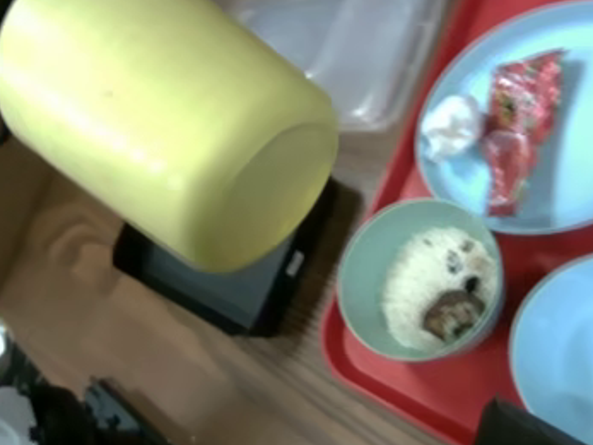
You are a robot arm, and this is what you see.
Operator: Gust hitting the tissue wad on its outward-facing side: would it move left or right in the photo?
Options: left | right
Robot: left
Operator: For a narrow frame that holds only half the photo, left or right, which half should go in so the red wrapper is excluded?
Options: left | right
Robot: left
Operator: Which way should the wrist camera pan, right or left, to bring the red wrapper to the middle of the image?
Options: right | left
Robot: right
